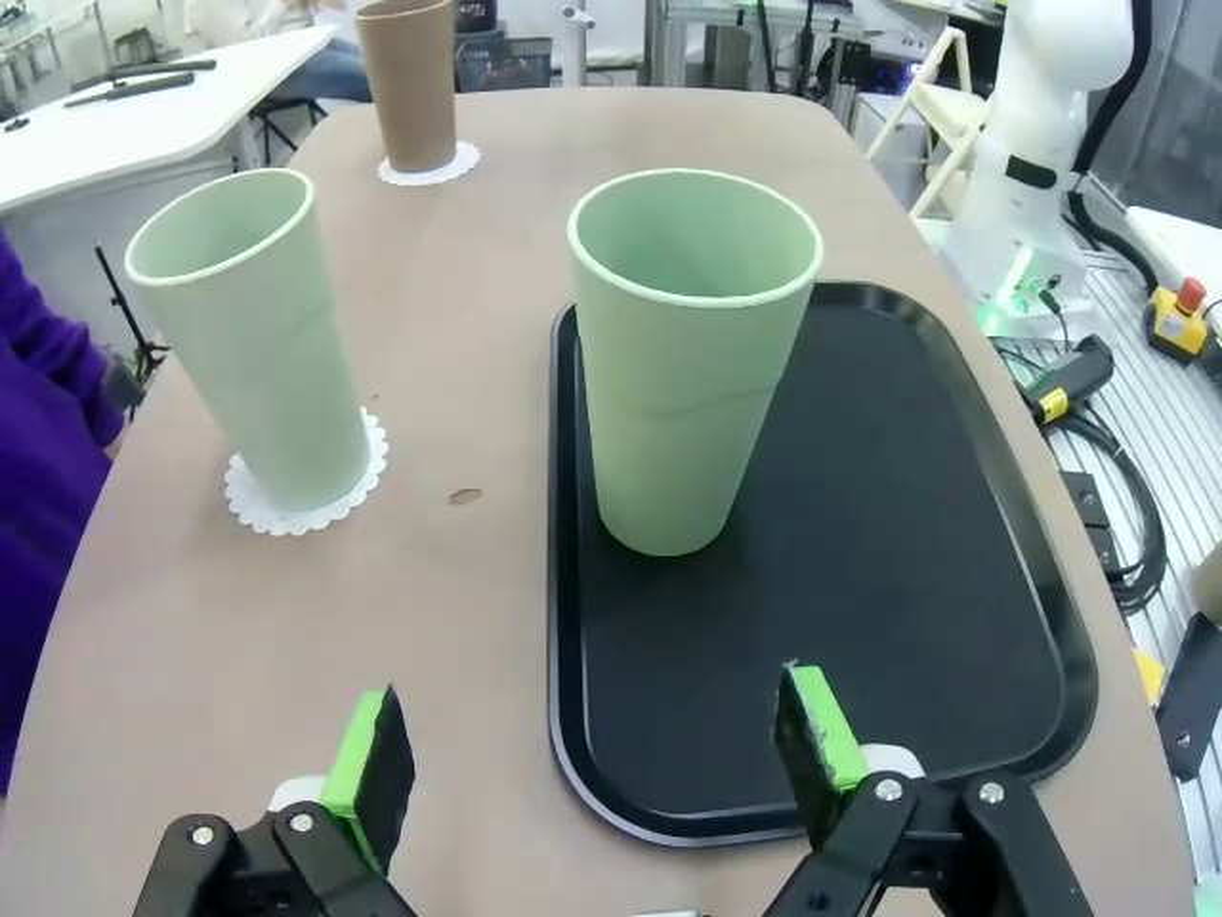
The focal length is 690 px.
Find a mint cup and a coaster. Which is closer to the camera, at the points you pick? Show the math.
Mint cup: at (694, 262), depth ≈ 27.4 cm
Coaster: at (252, 507), depth ≈ 34.2 cm
Compare the depths: 27.4 < 34.2
Closer: mint cup
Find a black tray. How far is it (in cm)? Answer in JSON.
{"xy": [881, 554], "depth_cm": 32.8}
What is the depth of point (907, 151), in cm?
169.4
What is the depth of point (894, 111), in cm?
158.4
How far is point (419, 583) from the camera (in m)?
0.318
